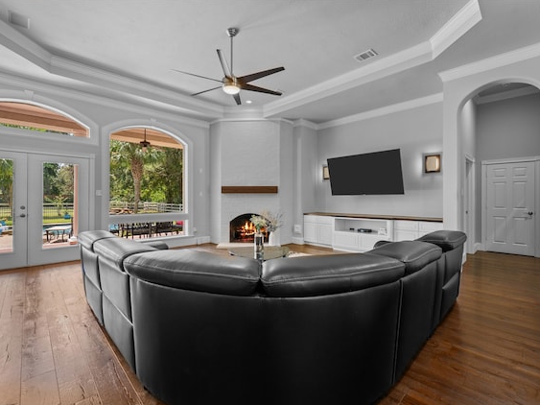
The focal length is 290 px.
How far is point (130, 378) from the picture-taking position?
1.81 metres

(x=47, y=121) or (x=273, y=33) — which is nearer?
(x=273, y=33)

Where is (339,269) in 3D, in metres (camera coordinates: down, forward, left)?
(0.32, 1.38, -0.32)

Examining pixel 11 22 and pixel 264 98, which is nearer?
pixel 11 22

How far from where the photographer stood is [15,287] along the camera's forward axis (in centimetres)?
362

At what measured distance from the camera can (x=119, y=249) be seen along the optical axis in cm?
187

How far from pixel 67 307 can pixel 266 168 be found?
4.97 m

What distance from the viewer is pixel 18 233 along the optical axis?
4.63 m

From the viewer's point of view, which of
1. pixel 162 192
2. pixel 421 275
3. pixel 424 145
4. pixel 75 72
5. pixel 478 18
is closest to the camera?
pixel 421 275

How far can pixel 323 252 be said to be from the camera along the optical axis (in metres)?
6.27

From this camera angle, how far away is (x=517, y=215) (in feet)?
19.6

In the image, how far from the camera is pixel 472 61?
429cm

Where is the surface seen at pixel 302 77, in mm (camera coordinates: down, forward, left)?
(-2281, 5316, -583)

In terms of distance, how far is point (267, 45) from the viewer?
13.8ft

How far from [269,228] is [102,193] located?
3339mm

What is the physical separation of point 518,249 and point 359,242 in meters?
3.02

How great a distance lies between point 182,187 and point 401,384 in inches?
248

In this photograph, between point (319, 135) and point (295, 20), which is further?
point (319, 135)

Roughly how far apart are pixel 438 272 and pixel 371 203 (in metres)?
4.69

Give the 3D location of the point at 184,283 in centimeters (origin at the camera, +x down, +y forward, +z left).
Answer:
(38, 135, 41)

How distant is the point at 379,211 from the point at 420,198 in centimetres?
90

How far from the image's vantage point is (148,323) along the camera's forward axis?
1507 millimetres

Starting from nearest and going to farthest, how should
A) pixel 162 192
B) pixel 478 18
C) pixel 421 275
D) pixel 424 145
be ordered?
pixel 421 275
pixel 478 18
pixel 424 145
pixel 162 192
